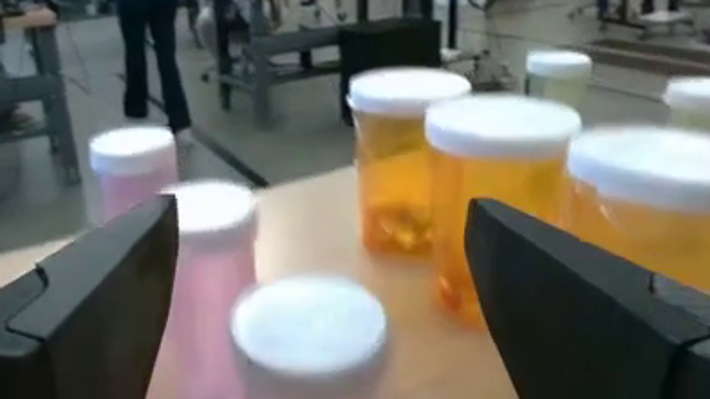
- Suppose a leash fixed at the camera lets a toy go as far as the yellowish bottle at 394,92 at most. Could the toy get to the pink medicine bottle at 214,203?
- yes
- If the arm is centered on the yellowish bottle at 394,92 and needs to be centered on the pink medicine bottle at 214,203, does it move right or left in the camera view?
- left
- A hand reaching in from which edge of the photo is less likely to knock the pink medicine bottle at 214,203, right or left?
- right
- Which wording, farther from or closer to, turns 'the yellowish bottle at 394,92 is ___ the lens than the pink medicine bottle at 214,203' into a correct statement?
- farther from
